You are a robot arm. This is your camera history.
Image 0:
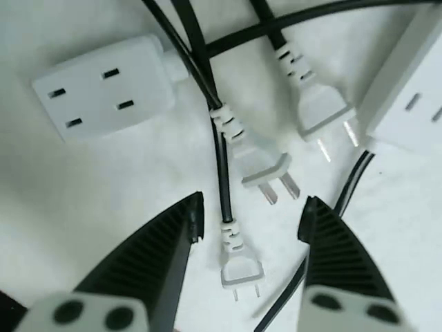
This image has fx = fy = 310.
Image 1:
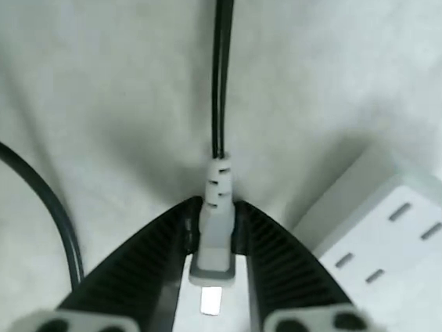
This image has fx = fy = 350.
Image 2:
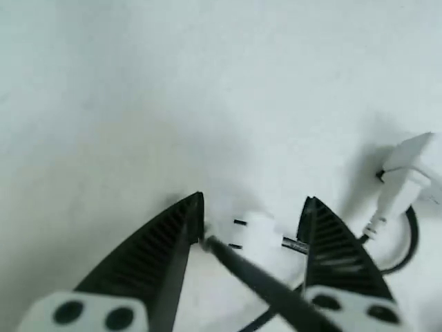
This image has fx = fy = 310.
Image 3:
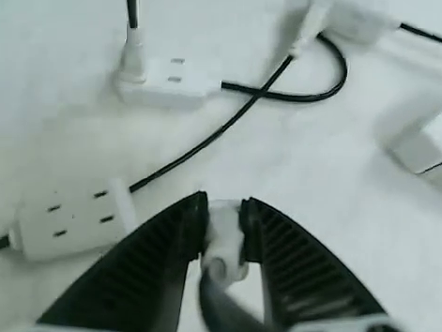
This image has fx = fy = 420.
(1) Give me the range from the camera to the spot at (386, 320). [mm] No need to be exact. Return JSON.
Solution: {"value_mm": 79}
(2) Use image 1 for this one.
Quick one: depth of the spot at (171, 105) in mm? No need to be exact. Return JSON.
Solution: {"value_mm": 109}
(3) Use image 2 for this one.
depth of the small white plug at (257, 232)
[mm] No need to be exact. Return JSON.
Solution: {"value_mm": 176}
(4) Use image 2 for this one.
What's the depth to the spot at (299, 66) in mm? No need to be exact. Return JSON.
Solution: {"value_mm": 189}
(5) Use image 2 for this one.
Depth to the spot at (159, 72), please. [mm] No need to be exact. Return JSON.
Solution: {"value_mm": 183}
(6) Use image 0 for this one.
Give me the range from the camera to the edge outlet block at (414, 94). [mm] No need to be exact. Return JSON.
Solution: {"value_mm": 122}
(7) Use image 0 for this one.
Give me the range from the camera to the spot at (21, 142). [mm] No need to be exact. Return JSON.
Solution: {"value_mm": 153}
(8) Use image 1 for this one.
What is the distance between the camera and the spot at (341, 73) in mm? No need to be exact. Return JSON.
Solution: {"value_mm": 101}
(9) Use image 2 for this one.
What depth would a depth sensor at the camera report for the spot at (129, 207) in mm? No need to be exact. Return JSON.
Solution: {"value_mm": 174}
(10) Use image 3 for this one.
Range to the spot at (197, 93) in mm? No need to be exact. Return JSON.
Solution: {"value_mm": 251}
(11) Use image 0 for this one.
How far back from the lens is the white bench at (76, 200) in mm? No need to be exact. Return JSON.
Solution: {"value_mm": 168}
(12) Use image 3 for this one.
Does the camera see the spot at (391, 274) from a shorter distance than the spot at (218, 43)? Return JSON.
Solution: {"value": true}
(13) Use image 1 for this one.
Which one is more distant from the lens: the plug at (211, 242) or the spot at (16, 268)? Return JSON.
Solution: {"value": "spot at (16, 268)"}
